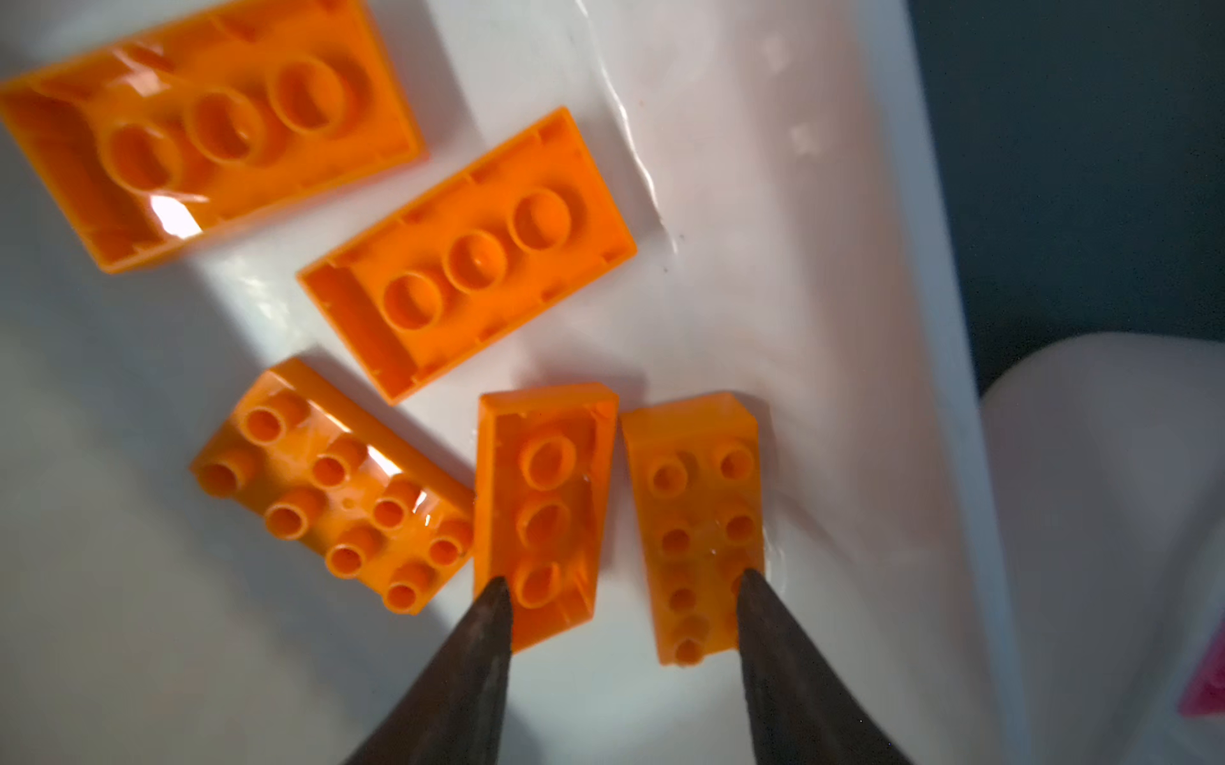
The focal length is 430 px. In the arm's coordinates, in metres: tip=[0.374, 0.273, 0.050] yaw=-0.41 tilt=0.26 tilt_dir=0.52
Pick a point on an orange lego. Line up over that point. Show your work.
Orange lego: pixel (512, 234)
Going straight down, the gripper lands at: (600, 548)
Offset right in the image ≈ -0.018 m
Offset up in the image ≈ 0.073 m
Image right, in the arm's axes = (cos(yaw), sin(yaw)) = (cos(-0.41), sin(-0.41)) = (0.917, -0.399)
Image up, in the arm's axes = (-sin(yaw), cos(yaw)) = (0.399, 0.917)
Move = offset right · image right + offset up · image up = -0.018 · (0.917, -0.399) + 0.073 · (0.399, 0.917) = (0.013, 0.074) m
Target = tip + move = (0.374, 0.273) + (0.013, 0.074) = (0.387, 0.347) m
Length of the move = √(0.013² + 0.074²) = 0.075 m
Lined up already (within 0.02 m)? 0.075 ≥ 0.02, so no
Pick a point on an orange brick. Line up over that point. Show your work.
Orange brick: pixel (342, 489)
Going straight down, the gripper lands at: (600, 548)
Offset right in the image ≈ -0.061 m
Offset up in the image ≈ 0.018 m
Image right, in the arm's axes = (cos(yaw), sin(yaw)) = (cos(-0.41), sin(-0.41)) = (0.917, -0.399)
Image up, in the arm's axes = (-sin(yaw), cos(yaw)) = (0.399, 0.917)
Move = offset right · image right + offset up · image up = -0.061 · (0.917, -0.399) + 0.018 · (0.399, 0.917) = (-0.049, 0.041) m
Target = tip + move = (0.374, 0.273) + (-0.049, 0.041) = (0.325, 0.314) m
Length of the move = √((-0.049)² + 0.041²) = 0.064 m
Lined up already (within 0.02 m)? 0.064 ≥ 0.02, so no
